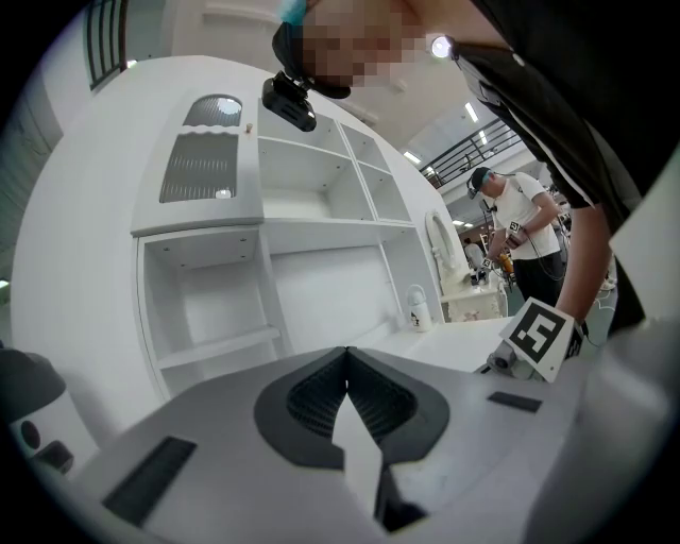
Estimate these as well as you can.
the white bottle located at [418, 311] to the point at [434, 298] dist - 133 mm
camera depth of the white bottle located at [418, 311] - 691 mm
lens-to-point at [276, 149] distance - 457 mm
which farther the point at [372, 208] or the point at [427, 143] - the point at [427, 143]
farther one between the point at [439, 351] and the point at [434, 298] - the point at [434, 298]
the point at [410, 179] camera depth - 1646 mm
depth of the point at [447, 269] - 1399 mm
